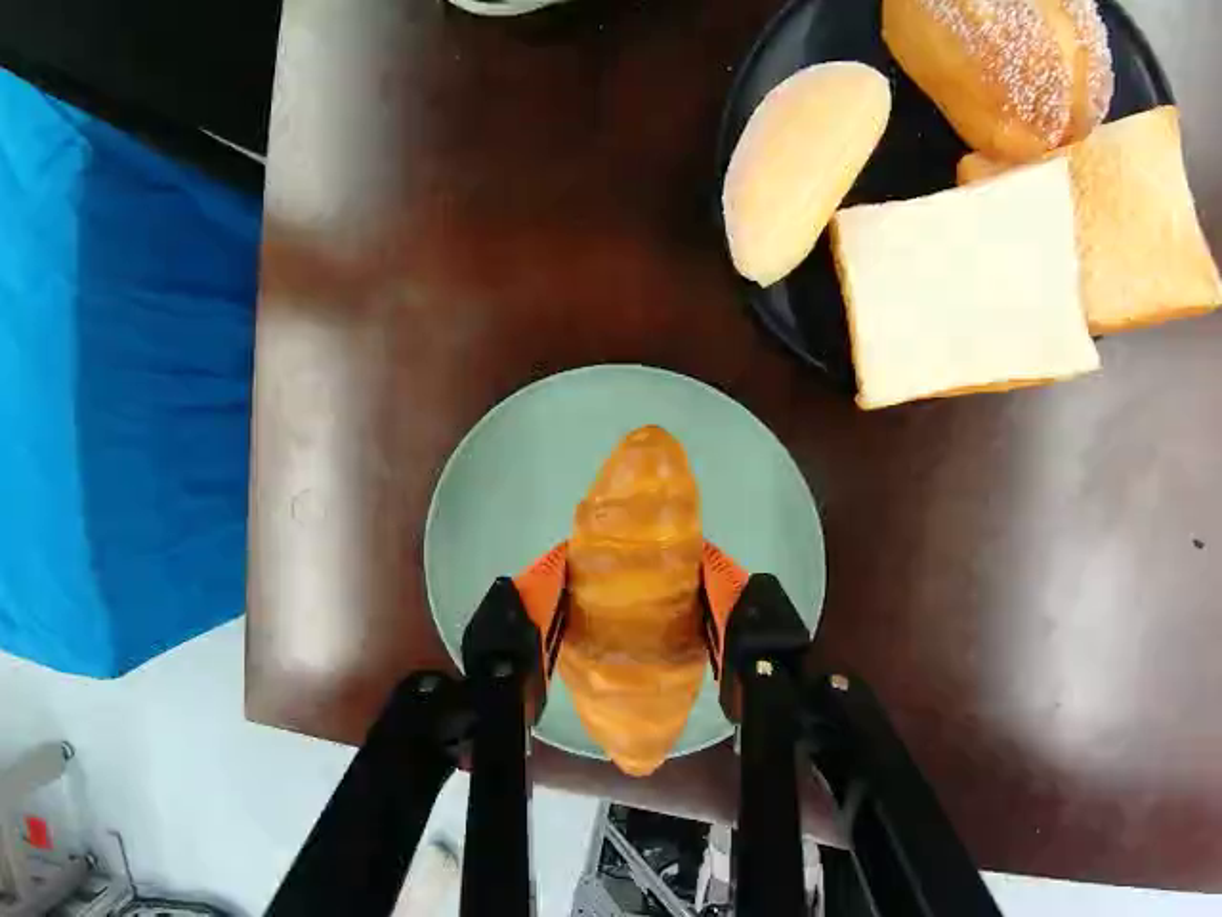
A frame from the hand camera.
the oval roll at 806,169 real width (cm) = 6.0
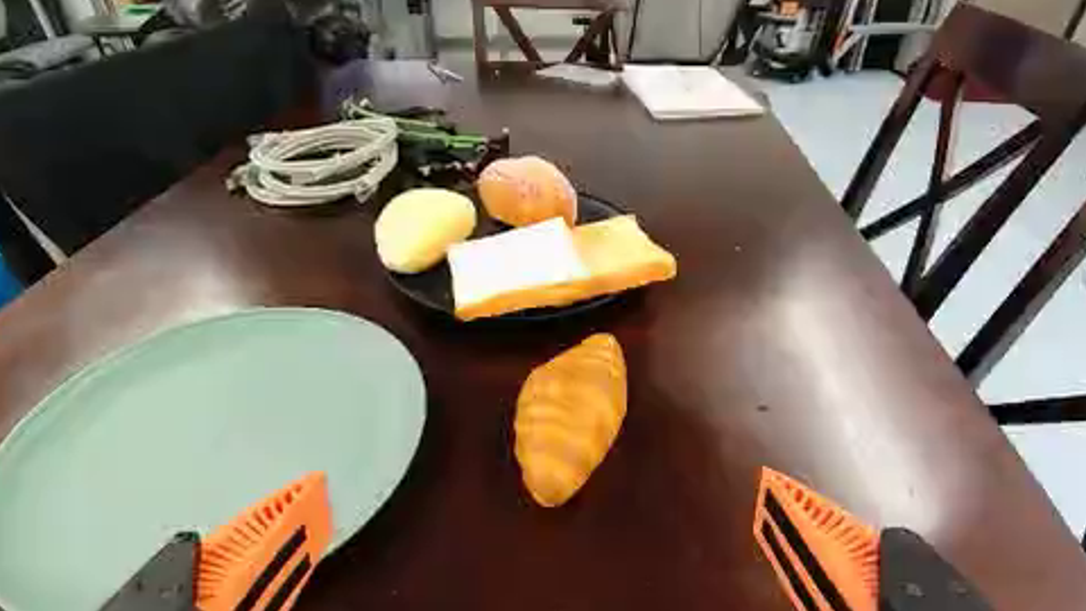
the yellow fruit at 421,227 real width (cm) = 6.7
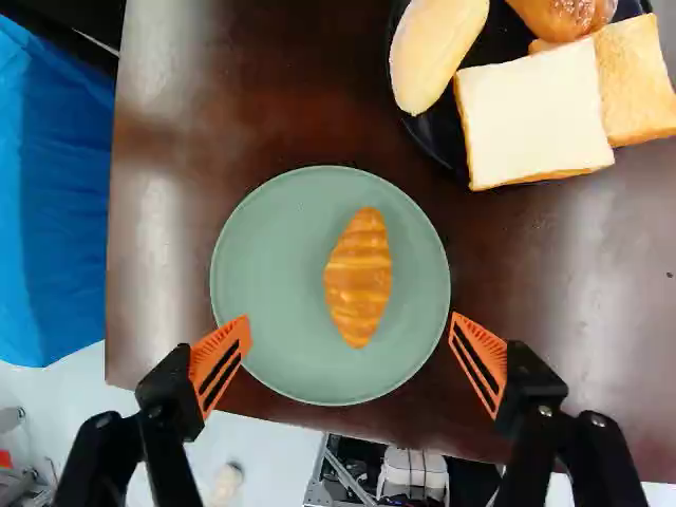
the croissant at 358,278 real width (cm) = 6.7
